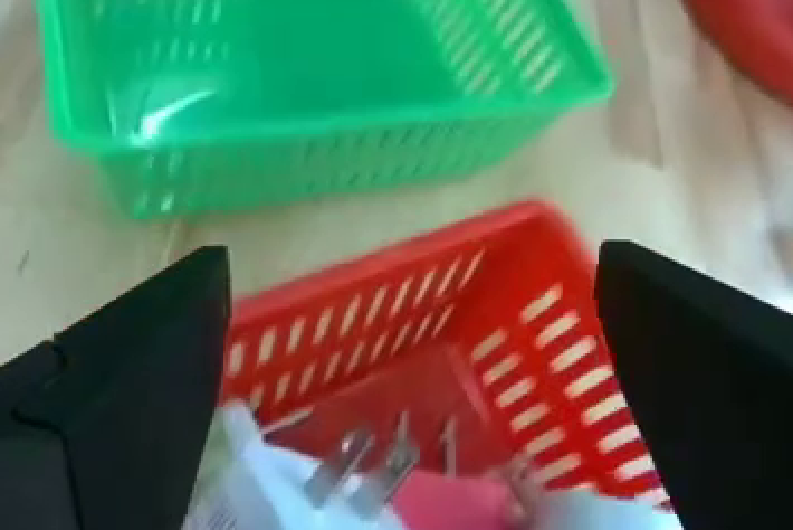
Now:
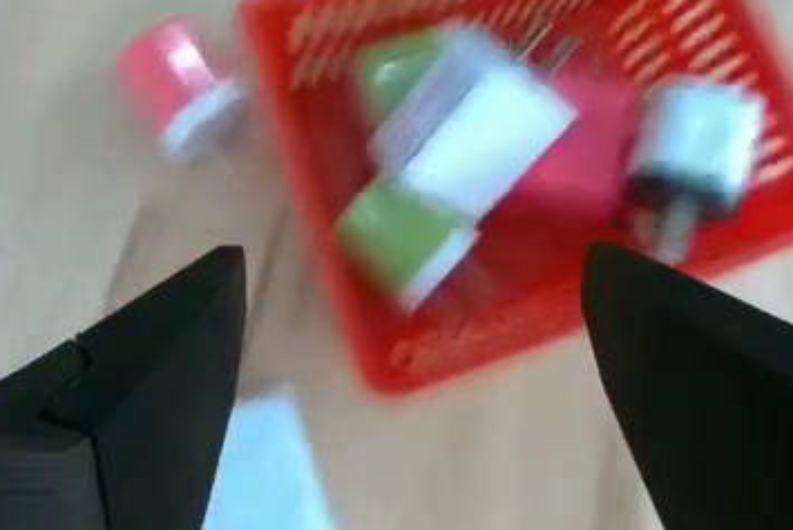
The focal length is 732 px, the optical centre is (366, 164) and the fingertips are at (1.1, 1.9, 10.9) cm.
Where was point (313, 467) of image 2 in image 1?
out of view
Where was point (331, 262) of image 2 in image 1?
out of view
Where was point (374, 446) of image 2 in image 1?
out of view
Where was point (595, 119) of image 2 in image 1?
[463, 526]
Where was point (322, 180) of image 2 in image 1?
out of view
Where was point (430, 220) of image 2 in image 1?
out of view
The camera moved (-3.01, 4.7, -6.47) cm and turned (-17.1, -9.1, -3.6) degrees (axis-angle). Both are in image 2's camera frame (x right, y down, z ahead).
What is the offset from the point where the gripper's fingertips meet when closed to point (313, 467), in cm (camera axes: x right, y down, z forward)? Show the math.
Same point in image 1: out of view, so can't triangulate
Depth ≈ 21.7 cm
Right of the camera = (x - centre x) * depth / focal length = (313 - 366) * 21.7 / 732 = -1.6 cm
Down from the camera = (y - centre y) * depth / focal length = (467 - 164) * 21.7 / 732 = 9.0 cm
From the fingertips = (right, down, depth) - fingertips = (-1.6, 9.0, 21.7) - (1.1, 1.9, 10.9) = (-2.7, 7.1, 10.8) cm
Is that point where the fingertips would close? no
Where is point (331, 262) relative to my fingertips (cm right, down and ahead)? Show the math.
Same point in image 1: out of view, so can't triangulate
Depth ≈ 20.0 cm
Right of the camera = (x - centre x) * depth / focal length = (331 - 366) * 20.0 / 732 = -1.0 cm
Down from the camera = (y - centre y) * depth / focal length = (262 - 164) * 20.0 / 732 = 2.7 cm
From the fingertips = (right, down, depth) - fingertips = (-1.0, 2.7, 20.0) - (1.1, 1.9, 10.9) = (-2.1, 0.8, 9.1) cm
Is that point where the fingertips would close? no
